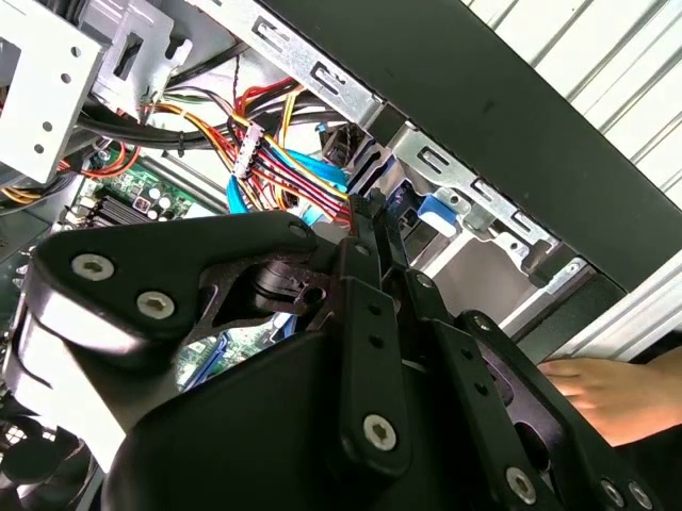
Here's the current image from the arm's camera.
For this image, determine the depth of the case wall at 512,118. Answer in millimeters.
143 millimeters
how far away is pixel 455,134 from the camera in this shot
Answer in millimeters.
146 millimeters
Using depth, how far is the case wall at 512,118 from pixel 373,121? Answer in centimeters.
4.7 centimeters
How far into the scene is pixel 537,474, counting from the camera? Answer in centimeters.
7.0 centimeters
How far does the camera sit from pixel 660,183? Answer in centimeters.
34.2 centimeters
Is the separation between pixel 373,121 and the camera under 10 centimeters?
nope
